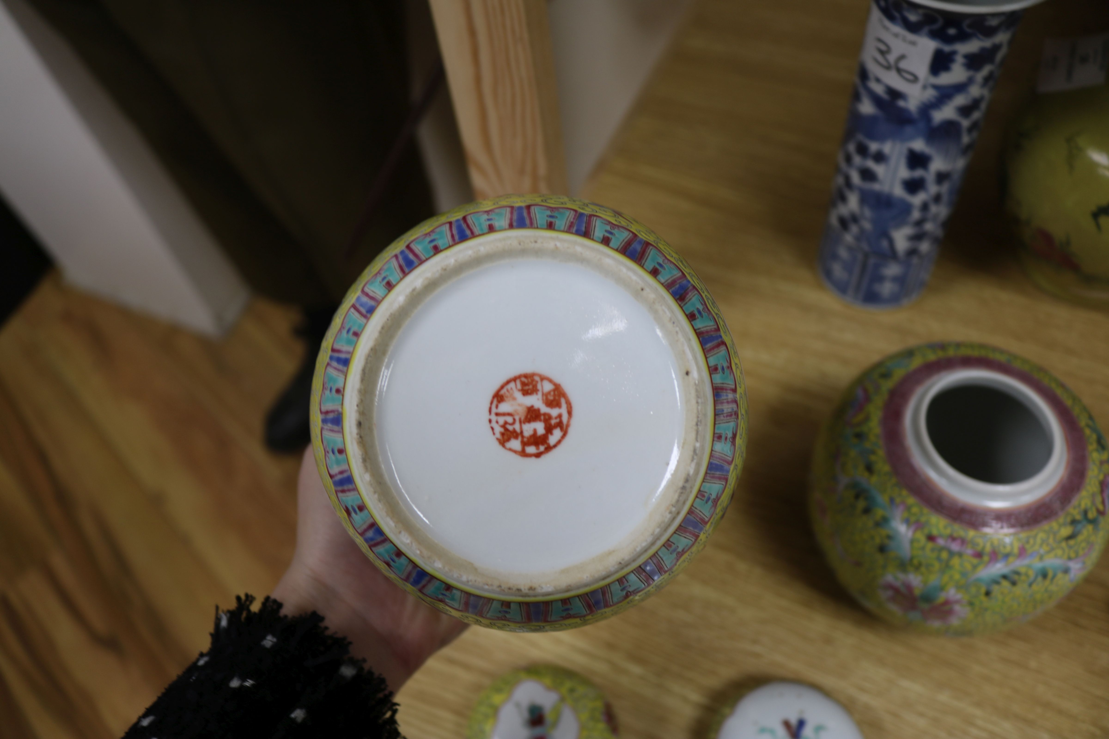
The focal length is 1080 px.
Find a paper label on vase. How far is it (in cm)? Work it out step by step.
Location: (896, 54)
Opposite edges: (867, 21), (923, 90)
Size in pixels = √((923 - 867)² + (90 - 21)²) = 89 px
Actual size ≈ 3.5 cm
Distance = focal length · actual size / size in pixels = 1080 · 3.5 / 89 = 42.5 cm
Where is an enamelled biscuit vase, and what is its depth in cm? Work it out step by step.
Location: (528, 411)
Opposite edges: (418, 228), (638, 601)
Size in pixels = √((638 - 418)² + (601 - 228)²) = 433 px
Actual size ≈ 15.1 cm
Distance = focal length · actual size / size in pixels = 1080 · 15.1 / 433 = 37.7 cm
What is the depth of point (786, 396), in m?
0.522
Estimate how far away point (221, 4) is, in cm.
62.0
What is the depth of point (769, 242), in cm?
57.2
